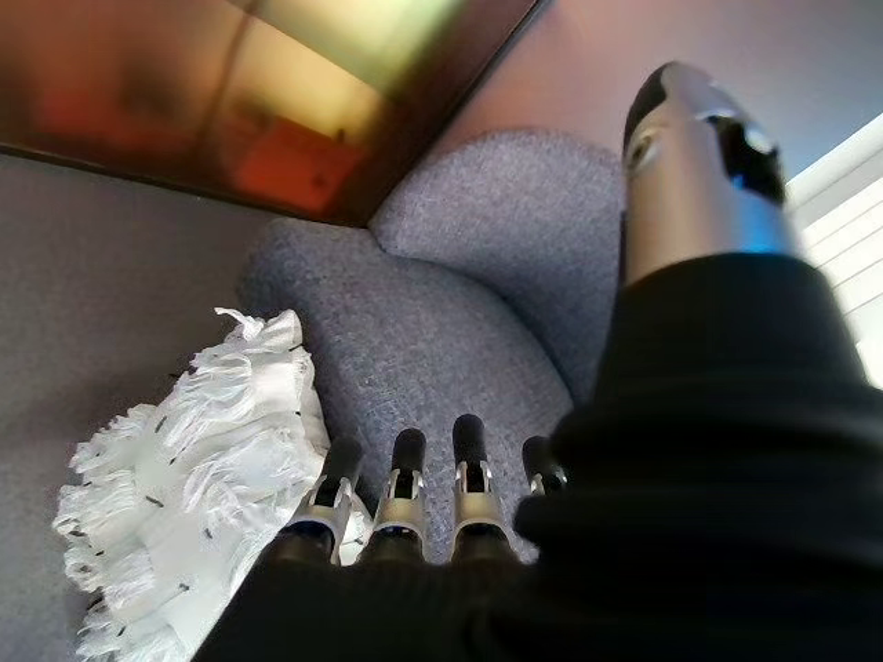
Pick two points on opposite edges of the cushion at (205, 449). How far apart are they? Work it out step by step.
Real span ≈ 44.7 cm
Edge pixels: (81, 626), (298, 320)
Span in pixels = √((298 − 81)² + (626 − 320)²) = 375 px
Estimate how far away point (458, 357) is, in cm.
65.4
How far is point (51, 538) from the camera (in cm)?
52.2
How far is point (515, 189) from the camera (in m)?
0.78
